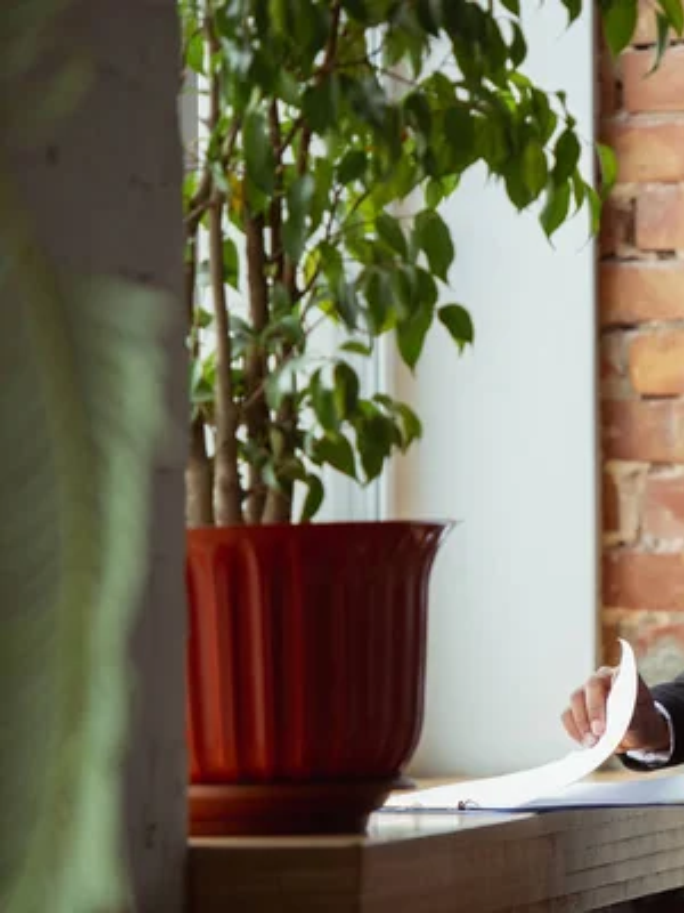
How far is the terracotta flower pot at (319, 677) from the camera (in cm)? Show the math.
Endpoints: (318, 524), (318, 833)
Real size ≈ 22.9 cm
Size in the image = 833 - 524 = 309 px
Focal length ≈ 3620 px
Depth = focal length * real size / size in the image = 3620 * 22.9 / 309 = 268.3 cm
